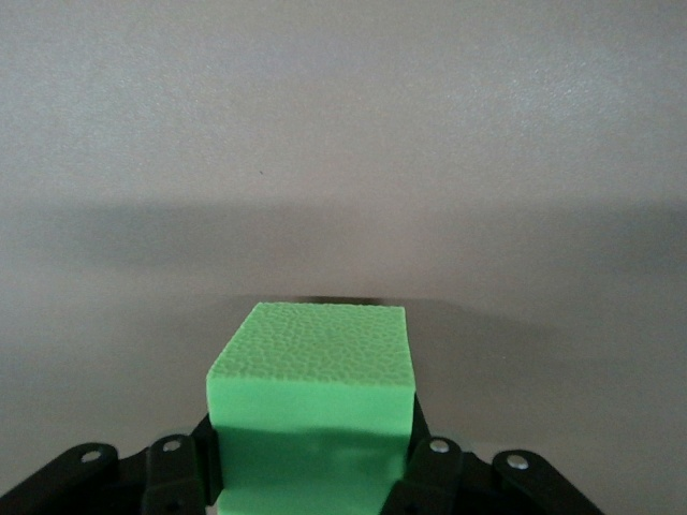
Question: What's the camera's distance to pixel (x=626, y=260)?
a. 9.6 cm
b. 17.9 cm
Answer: b

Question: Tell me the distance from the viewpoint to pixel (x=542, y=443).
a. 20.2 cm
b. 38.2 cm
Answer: a

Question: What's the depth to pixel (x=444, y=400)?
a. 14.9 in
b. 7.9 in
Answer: b

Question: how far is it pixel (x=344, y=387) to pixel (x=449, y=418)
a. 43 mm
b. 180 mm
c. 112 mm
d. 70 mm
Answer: c

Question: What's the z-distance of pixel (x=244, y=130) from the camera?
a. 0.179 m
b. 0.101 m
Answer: a

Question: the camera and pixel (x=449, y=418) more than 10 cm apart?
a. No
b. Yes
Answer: b

